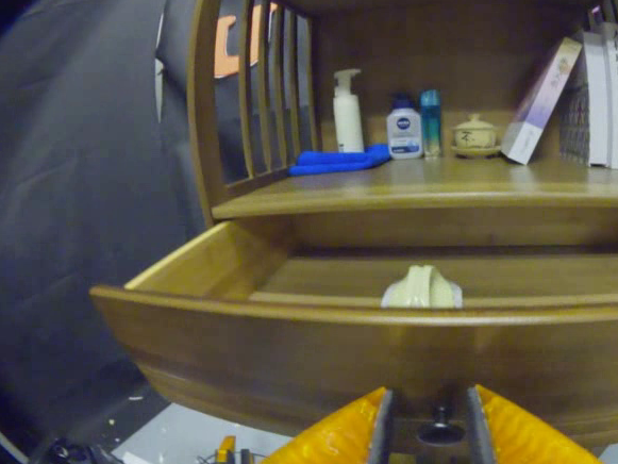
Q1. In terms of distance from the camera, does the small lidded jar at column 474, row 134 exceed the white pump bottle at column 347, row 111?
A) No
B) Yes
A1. A

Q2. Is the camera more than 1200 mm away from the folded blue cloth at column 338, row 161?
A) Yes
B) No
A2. B

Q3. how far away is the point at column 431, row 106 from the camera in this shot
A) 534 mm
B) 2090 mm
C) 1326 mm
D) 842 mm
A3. A

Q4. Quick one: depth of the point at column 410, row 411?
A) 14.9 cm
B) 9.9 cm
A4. A

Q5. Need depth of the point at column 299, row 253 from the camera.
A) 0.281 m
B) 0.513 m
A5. B

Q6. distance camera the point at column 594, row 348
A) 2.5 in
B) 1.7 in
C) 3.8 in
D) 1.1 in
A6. C

